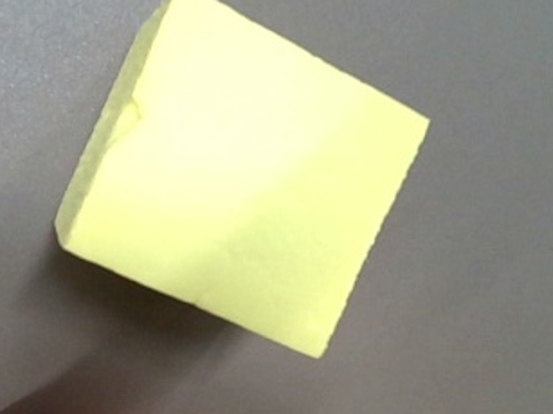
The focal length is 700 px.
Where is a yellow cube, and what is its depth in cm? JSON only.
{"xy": [242, 170], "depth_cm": 14.5}
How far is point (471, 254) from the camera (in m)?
0.224
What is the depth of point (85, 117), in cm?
19.2
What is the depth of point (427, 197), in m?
0.217
